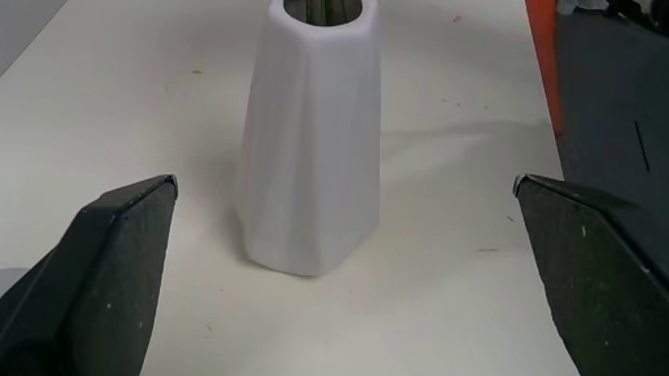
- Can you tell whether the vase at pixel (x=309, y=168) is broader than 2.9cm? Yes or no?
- yes
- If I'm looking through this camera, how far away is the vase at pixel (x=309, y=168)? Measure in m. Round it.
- Maybe 0.23m.
